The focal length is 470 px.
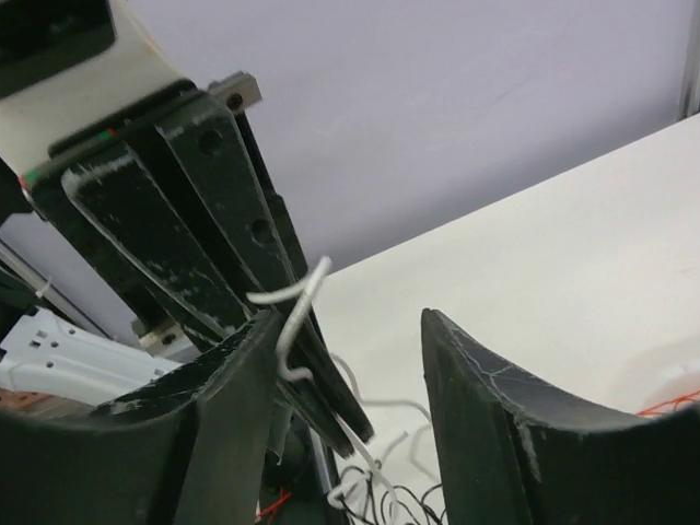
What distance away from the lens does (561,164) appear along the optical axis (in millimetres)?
779

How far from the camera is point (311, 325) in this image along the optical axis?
0.158 m

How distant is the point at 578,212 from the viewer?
665mm

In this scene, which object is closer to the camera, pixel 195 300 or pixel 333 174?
pixel 195 300

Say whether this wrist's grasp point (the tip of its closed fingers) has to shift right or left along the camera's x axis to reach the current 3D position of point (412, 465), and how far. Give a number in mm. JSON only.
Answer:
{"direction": "right", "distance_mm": 67}

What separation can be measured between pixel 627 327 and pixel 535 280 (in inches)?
4.79

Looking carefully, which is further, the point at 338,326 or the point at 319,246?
the point at 319,246

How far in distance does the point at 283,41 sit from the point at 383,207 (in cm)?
28.6

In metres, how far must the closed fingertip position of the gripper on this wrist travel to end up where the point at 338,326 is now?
0.521

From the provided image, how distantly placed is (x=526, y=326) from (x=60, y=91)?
0.539m

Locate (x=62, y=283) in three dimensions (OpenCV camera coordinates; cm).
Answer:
(-41.5, 3.1, 68.3)

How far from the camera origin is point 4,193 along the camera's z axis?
229mm

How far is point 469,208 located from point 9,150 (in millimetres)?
719

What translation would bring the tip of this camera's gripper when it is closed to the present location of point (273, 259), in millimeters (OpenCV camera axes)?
(-25, -18, 8)

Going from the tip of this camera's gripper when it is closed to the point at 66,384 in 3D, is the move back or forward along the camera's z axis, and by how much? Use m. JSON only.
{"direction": "forward", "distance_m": 0.251}

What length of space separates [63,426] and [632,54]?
2.767 ft

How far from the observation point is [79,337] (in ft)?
1.371

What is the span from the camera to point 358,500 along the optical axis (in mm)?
489

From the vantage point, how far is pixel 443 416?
4.43 inches

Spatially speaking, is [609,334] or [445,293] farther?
[445,293]

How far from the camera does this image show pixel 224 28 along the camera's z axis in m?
0.541

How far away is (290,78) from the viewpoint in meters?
0.592

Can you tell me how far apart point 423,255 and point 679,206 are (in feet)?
1.124

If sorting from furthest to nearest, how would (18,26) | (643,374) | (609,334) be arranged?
(609,334) > (643,374) > (18,26)

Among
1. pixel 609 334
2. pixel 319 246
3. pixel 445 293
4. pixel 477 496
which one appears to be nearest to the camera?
pixel 477 496

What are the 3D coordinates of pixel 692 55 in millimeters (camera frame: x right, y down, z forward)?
(516, -311, 701)

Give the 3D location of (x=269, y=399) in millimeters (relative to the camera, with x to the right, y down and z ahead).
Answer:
(-22, 38, 129)
